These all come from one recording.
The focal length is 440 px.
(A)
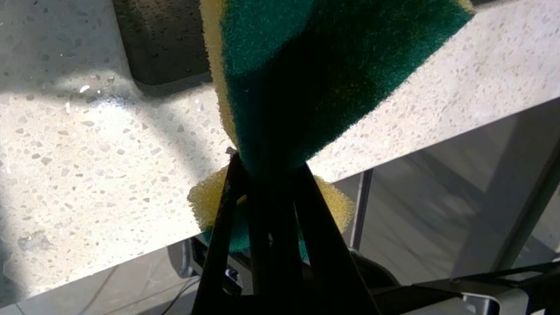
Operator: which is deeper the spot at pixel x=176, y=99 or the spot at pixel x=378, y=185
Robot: The spot at pixel x=378, y=185.
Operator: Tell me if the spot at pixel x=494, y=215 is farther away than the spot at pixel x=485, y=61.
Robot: Yes.
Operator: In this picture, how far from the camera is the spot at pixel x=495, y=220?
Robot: 71.4 centimetres.
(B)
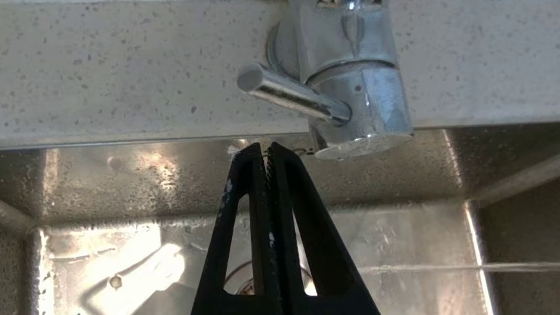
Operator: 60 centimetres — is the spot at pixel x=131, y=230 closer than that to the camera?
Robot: Yes.
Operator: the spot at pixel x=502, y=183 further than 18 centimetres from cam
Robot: Yes.
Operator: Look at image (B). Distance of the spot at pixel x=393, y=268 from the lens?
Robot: 49.1 centimetres.
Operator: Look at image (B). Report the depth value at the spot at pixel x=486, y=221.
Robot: 47.5 centimetres.
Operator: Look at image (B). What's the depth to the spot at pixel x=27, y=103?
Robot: 25.8 centimetres.
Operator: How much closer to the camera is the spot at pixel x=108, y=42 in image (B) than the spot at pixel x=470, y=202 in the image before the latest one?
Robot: 46.2 centimetres.
